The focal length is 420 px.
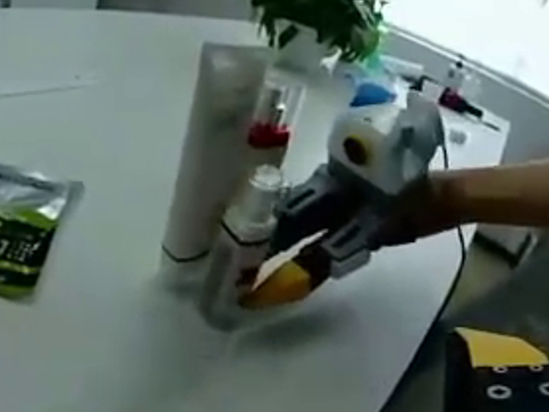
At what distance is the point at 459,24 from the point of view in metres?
2.109

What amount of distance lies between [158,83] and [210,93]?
1.649 ft

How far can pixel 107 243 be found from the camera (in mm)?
327

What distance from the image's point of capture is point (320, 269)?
0.300 m

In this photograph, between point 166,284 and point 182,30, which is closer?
point 166,284

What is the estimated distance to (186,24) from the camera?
122.7 centimetres

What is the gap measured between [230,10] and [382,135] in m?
2.920

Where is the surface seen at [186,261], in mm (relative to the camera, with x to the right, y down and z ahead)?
(-63, 41, 299)

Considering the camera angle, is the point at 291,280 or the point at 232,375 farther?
the point at 291,280

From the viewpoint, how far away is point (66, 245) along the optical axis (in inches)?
12.05

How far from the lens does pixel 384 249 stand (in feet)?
1.508

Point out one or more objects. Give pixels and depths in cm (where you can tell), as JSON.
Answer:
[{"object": "tall white tube", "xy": [210, 150], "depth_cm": 25.4}, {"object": "small slim bottle", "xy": [241, 245], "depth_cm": 25.8}, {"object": "potted plant", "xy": [316, 4], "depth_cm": 95.9}, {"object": "red band", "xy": [269, 133]}]

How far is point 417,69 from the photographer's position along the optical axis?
5.223 feet

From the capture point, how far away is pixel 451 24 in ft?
6.994

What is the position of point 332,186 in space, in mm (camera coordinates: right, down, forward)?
(48, -16, 345)

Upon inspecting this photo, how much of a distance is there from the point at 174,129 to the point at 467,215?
386 mm

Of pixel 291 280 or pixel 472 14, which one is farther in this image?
pixel 472 14

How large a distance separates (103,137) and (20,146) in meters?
0.106
